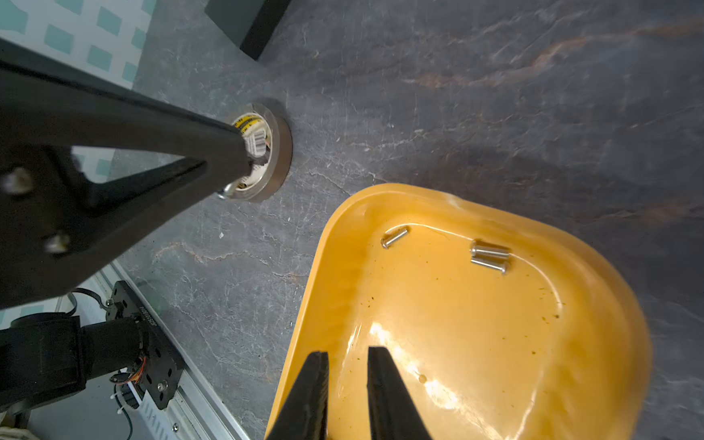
Which of the spot at pixel (x=172, y=192) and the spot at pixel (x=405, y=128) is the camera farther from?
=> The spot at pixel (x=405, y=128).
What's the camera's distance to the spot at pixel (x=451, y=13)? Round it.
=> Around 22cm.
Can you see whether the spot at pixel (x=90, y=232) or the spot at pixel (x=538, y=413) is farther from the camera?
=> The spot at pixel (x=538, y=413).
In this picture, how far from the camera is the spot at pixel (x=643, y=57)? Round it.
=> Around 17cm.
Next, the distance between the spot at pixel (x=90, y=232) and the spot at pixel (x=207, y=122). Round it.
=> Around 5cm.
how far the spot at pixel (x=405, y=128) from the spot at pixel (x=172, y=192)
Round it.
=> Around 18cm.
For this image, determine the depth of the spot at pixel (x=207, y=122). Round it.
=> Around 10cm.
